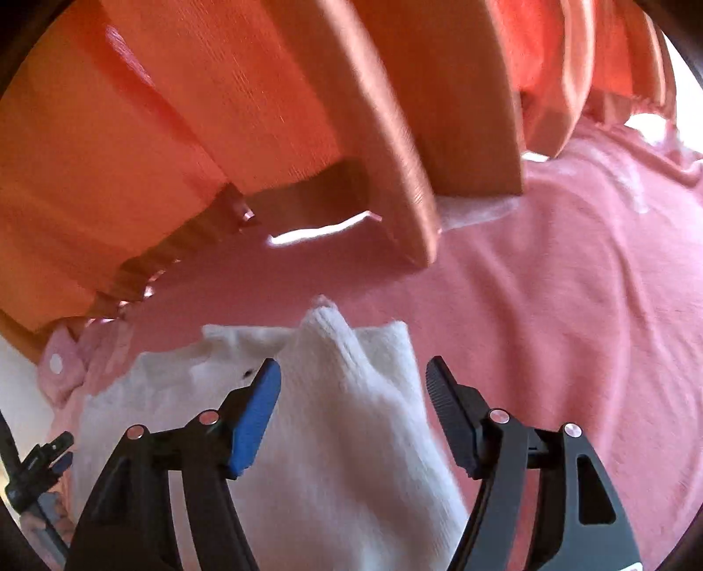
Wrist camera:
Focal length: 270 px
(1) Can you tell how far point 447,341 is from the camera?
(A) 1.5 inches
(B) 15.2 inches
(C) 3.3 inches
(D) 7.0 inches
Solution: D
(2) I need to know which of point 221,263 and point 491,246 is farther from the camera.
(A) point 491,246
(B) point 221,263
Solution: B
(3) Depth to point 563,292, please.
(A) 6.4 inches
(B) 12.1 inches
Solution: A
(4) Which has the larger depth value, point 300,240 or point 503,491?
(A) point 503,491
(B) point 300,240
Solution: B
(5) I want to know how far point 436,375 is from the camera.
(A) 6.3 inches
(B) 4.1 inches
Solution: B
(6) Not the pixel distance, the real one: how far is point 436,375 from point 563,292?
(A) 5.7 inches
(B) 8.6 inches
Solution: A
